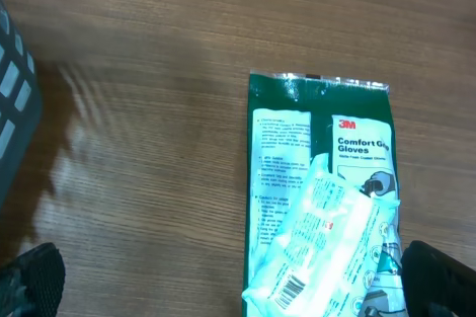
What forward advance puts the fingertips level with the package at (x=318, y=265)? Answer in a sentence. Along where the gripper points, the separation between its tips and the package at (x=318, y=265) is 0.096 meters.
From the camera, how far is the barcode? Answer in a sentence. The barcode is at a depth of 0.224 meters.
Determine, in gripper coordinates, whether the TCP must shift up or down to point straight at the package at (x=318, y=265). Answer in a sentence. For pointing at the package at (x=318, y=265), the required vertical shift in the end effector's frame is down.
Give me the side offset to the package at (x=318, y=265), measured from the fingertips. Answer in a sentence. Measured sideways from the fingers, the position of the package at (x=318, y=265) is 0.058 meters right.
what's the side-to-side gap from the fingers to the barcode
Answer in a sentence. To line the gripper up with the barcode, it needs to move 0.040 meters right.
